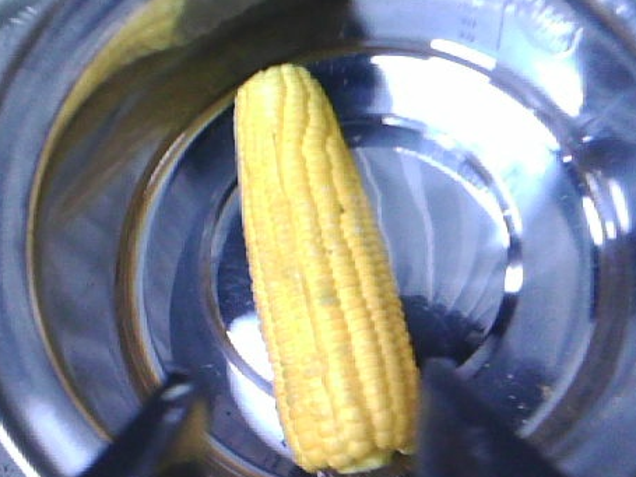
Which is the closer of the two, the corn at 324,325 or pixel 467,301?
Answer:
The closer one is the corn at 324,325.
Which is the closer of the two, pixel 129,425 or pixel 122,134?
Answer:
The closer one is pixel 129,425.
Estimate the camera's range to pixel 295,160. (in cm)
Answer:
25.0 cm from the camera.
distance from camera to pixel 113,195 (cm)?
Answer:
27.2 cm from the camera.
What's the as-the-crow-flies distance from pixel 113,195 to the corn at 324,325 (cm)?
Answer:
That's roughly 10.9 cm.
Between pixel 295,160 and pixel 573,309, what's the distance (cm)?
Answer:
~11.5 cm
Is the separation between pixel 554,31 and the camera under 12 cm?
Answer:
no
